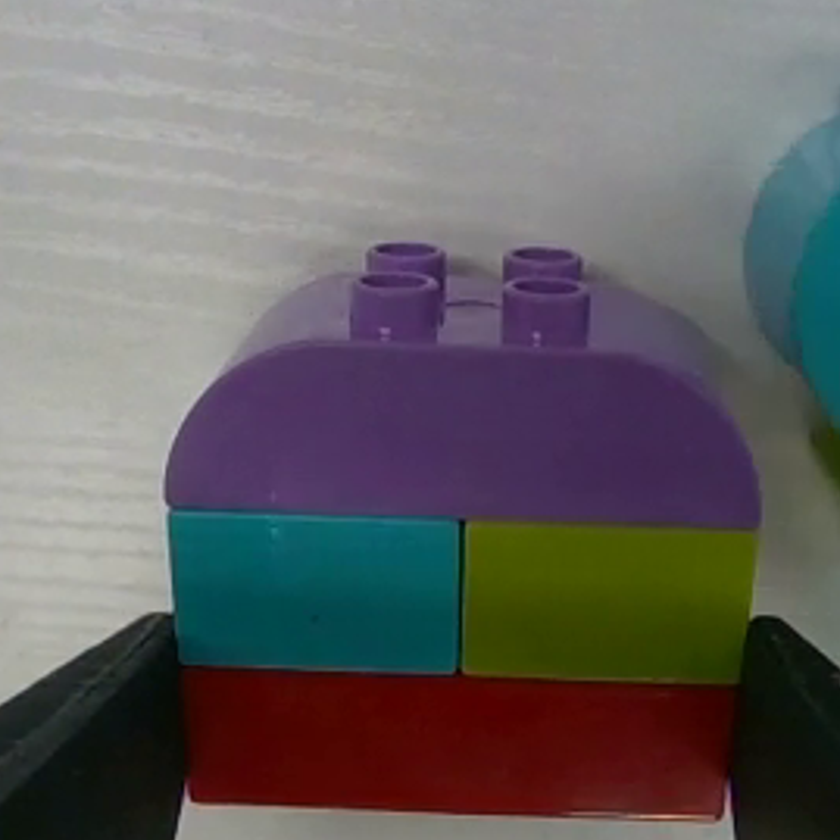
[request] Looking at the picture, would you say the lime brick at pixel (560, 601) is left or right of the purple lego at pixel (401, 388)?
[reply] Right.
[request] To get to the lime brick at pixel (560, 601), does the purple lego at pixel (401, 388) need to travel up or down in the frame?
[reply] Down.
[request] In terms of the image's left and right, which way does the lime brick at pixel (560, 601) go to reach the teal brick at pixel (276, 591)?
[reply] Left.
